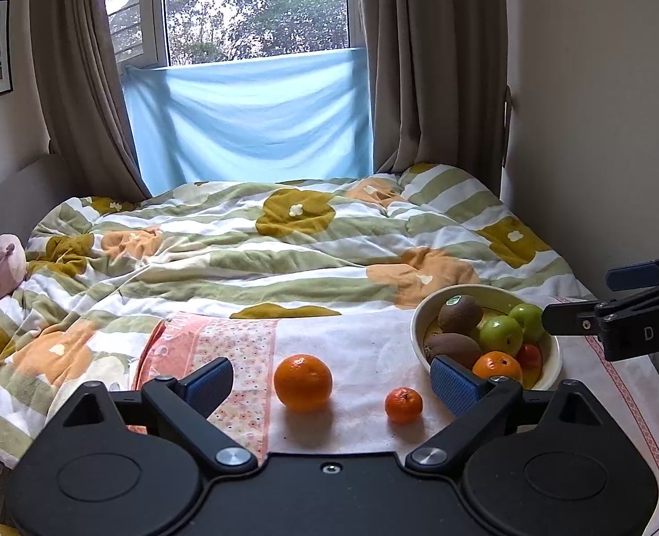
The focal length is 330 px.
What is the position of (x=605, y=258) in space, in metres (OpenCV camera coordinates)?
(0.888, -0.046, 0.796)

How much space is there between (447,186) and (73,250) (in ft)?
4.422

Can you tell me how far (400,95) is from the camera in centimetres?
116.2

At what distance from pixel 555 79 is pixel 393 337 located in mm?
1177

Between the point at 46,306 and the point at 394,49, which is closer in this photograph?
the point at 46,306

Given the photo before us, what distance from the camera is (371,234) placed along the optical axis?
0.926 m

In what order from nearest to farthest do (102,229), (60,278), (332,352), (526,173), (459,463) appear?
(459,463), (332,352), (60,278), (102,229), (526,173)

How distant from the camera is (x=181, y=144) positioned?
144.0 centimetres

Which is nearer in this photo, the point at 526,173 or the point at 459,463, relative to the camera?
the point at 459,463

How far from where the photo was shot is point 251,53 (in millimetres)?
1269

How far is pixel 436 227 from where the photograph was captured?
943 millimetres

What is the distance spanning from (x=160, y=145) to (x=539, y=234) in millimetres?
1784

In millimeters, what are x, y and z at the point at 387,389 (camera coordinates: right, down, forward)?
(66, 137, 354)

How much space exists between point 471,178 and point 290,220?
0.681m

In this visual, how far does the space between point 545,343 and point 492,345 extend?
9.6 centimetres

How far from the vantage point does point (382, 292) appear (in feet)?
2.486

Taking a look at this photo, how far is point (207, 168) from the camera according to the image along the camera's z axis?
1512 mm

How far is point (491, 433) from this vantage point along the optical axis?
0.071 metres

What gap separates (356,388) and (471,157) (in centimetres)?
135.6

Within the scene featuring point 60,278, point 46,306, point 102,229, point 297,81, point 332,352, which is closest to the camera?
point 332,352

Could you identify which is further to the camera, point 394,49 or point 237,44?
point 237,44

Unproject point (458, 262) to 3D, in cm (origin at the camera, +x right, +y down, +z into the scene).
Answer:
(33.5, -1.6, 82.0)

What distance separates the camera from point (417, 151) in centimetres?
125.5
